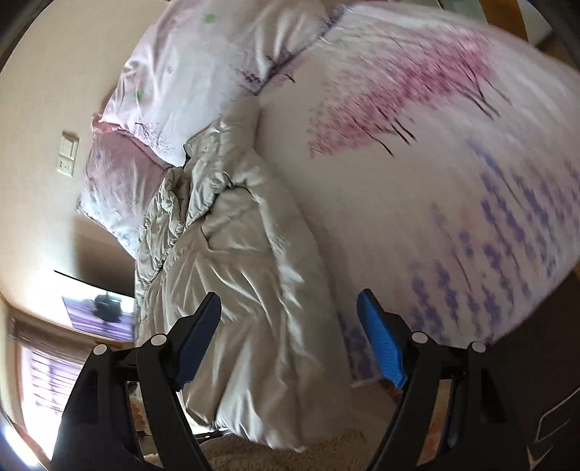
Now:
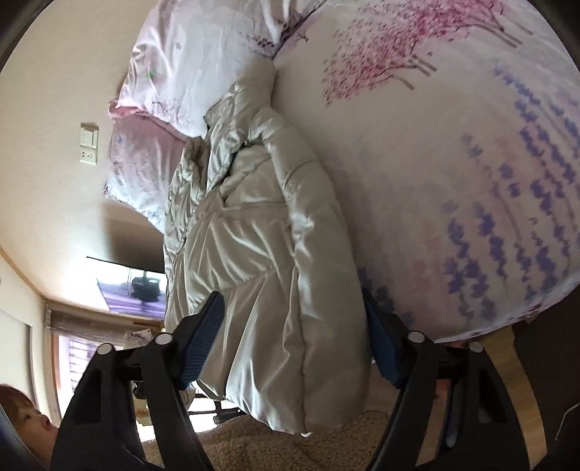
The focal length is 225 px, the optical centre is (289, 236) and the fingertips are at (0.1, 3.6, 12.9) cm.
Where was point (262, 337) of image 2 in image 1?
[258, 371]
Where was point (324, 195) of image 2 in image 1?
[310, 253]
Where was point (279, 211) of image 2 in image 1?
[267, 261]
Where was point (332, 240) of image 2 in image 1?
[317, 291]
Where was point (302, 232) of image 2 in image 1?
[291, 284]
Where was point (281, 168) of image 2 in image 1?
[270, 222]
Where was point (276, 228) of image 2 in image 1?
[265, 278]
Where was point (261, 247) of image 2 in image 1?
[250, 292]
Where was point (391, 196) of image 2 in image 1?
[365, 253]
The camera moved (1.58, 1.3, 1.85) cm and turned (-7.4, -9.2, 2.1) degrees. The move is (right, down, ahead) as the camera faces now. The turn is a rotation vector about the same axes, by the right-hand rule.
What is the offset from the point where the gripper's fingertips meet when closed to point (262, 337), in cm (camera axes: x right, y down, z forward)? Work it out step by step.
Same point in image 1: (258, 371)
Lens distortion: too large to triangulate
Depth ≈ 11.1 cm
Right of the camera ≈ -1.5 cm
Down from the camera ≈ 5.4 cm
Offset = (right, down, depth) - fingertips = (-1.5, 5.4, 11.1) - (0.1, 3.6, 12.9) = (-1.6, 1.8, -1.8) cm
Would closing now pinch that exact spot? maybe
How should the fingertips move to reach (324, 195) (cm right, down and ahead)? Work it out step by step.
Same point in image 1: (310, 253)
Lens distortion: small
Without the rotation = (310, 253) rotated by (7.4, 9.2, -2.1) degrees = (347, 222)
Disparity in y = 222 - 195 = 27 px
Pixels from centre = 222 - 236 = -14 px
Depth = (focal length * move down - pixels from centre * move ahead) / disparity = (225 * 1.3 - (-14) * 1.85) / 27 = (292.5 - (-25.9)) / 27 = 318.4 / 27 = 11.8 cm
Right of the camera = (x - centre x) * depth / focal length = (324 - 289) * 11.8 / 225 = 1.8 cm
Down from the camera = (y - centre y) * depth / focal length = (195 - 236) * 11.8 / 225 = -2.2 cm
Offset = (right, down, depth) - fingertips = (1.8, -2.2, 11.8) - (0.1, 3.6, 12.9) = (1.7, -5.8, -1.1) cm
Would closing now pinch that exact spot? no
